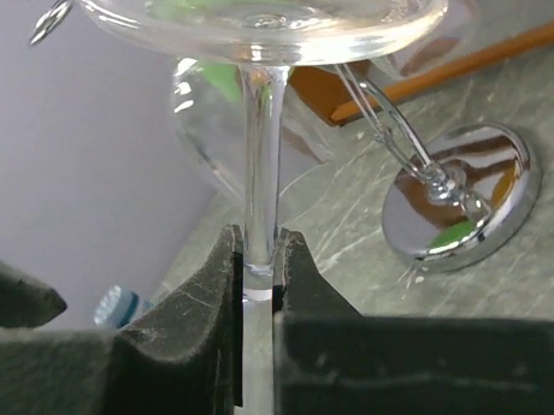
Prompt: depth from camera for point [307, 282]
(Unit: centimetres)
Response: Maybe 10.2 cm.

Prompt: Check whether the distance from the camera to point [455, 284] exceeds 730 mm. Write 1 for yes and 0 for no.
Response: 0

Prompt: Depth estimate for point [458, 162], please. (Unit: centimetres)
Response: Estimated at 44.2 cm.

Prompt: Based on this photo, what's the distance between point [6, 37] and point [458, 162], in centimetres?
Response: Roughly 66.0 cm.

